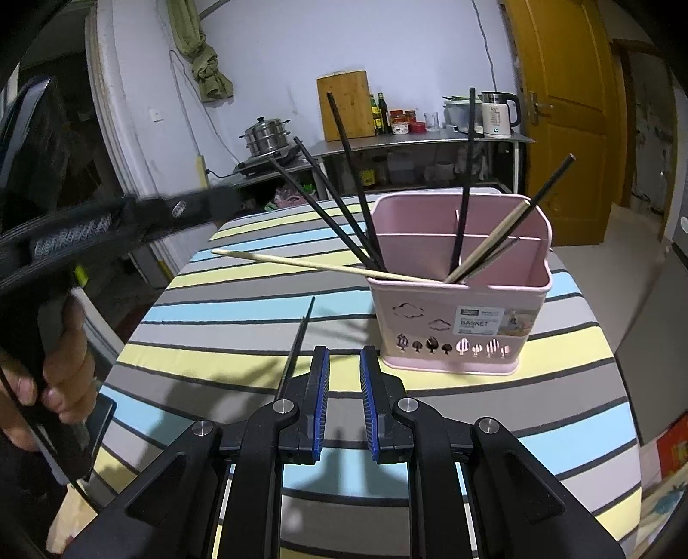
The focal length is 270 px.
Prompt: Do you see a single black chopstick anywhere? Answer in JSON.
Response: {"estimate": true}

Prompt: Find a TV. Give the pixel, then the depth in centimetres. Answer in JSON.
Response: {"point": null, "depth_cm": null}

